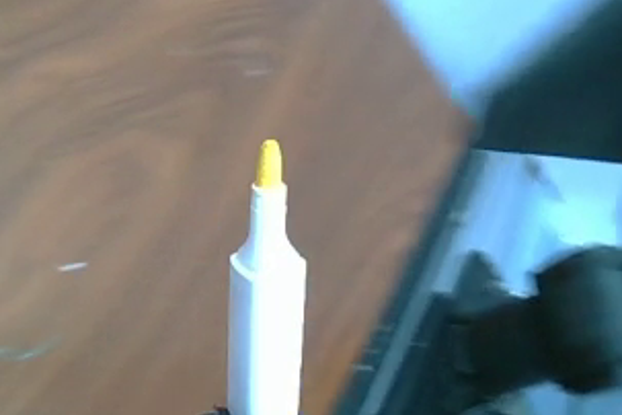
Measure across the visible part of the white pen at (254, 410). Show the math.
True size: about 1.2 cm
Endpoints: (228, 410), (298, 411)
Size in pixels = sqrt((298 - 228)^2 + (411 - 410)^2) = 70 px
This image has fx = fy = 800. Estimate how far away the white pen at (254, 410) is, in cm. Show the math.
Depth = focal length * true size / size in pixels = 800 * 1.2 / 70 = 13.7 cm
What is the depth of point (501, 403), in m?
0.580
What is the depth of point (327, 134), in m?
0.549
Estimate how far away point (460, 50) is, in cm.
74.7
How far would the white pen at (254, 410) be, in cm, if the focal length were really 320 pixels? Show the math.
Depth = focal length * true size / size in pixels = 320 * 1.2 / 70 = 5.5 cm
